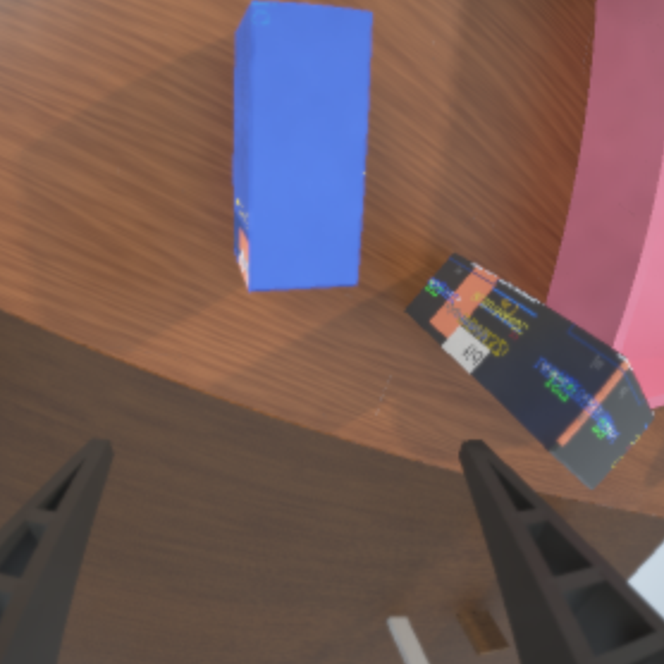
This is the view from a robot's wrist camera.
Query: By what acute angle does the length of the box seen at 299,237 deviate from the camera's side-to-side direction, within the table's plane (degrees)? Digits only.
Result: 87
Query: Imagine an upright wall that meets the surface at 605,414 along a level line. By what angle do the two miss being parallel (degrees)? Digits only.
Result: 89
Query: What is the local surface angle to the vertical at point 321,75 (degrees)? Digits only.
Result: 90
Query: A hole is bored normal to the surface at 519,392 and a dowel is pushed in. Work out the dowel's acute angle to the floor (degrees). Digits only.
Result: 0
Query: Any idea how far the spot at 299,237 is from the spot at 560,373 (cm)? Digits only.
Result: 6.6
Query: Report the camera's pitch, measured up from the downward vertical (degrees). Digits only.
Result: 31
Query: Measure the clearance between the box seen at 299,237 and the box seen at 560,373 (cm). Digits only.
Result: 3.8
